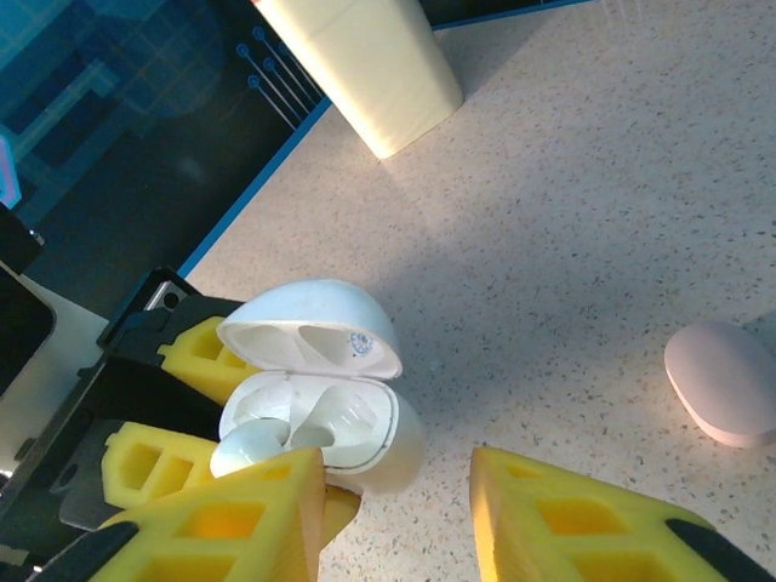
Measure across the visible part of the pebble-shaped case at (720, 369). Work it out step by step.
True size: about 5.6 cm
Opposite edges: (720, 321), (720, 441)
Size in the image = 441 - 321 = 120 px
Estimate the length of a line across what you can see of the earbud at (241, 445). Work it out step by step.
True size: about 1.6 cm
Opposite edges: (211, 457), (289, 428)
Size in the image = sqrt((289 - 211)^2 + (457 - 428)^2) = 83 px
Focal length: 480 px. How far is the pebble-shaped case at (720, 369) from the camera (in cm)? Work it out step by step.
Depth = focal length * true size / size in the image = 480 * 5.6 / 120 = 22.4 cm
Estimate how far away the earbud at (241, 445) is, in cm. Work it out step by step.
Depth = focal length * true size / size in the image = 480 * 1.6 / 83 = 9.3 cm
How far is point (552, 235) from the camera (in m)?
0.347
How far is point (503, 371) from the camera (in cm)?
30.6
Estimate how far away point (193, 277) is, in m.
0.652
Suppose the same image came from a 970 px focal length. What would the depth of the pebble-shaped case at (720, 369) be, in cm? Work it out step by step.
Depth = focal length * true size / size in the image = 970 * 5.6 / 120 = 45.3 cm
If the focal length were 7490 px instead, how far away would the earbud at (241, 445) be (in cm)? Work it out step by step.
Depth = focal length * true size / size in the image = 7490 * 1.6 / 83 = 144.4 cm
